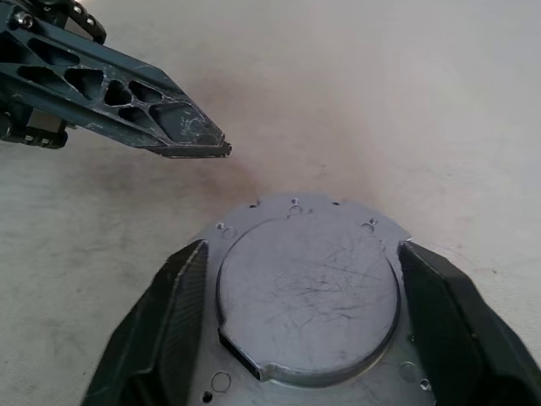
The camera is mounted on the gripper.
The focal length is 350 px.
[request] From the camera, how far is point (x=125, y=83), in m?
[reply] 0.110 m
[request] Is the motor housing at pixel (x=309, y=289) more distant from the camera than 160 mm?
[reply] no
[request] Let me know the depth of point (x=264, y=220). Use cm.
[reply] 11.4 cm
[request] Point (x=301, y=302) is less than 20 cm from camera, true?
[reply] yes
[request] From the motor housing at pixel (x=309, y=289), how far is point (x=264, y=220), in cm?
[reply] 3.0 cm
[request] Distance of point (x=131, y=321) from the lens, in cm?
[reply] 7.0 cm
